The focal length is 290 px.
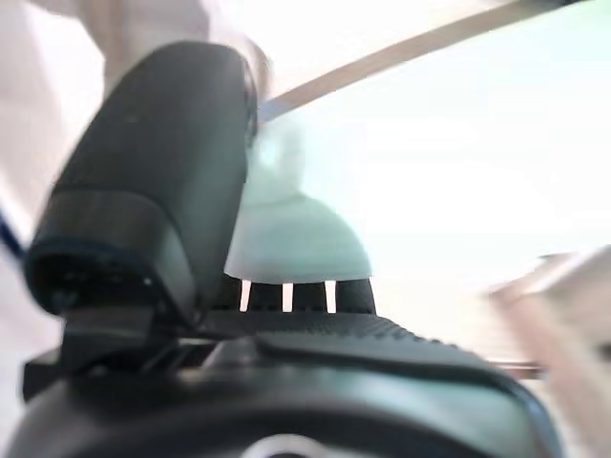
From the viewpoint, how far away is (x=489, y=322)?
26.4 centimetres

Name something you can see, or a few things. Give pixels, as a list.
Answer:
- pale green-white vegetable (297,239)
